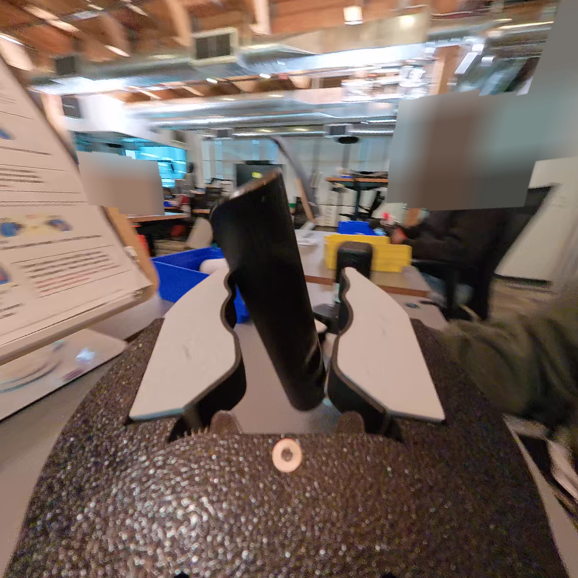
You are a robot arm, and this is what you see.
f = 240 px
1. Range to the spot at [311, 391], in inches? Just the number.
6.3
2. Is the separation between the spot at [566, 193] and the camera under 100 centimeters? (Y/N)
N
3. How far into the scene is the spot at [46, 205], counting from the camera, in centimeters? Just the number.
32.0
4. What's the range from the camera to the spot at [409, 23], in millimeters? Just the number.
2611
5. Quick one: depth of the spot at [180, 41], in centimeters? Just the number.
357.5
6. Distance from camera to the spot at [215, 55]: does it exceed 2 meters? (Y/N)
Y
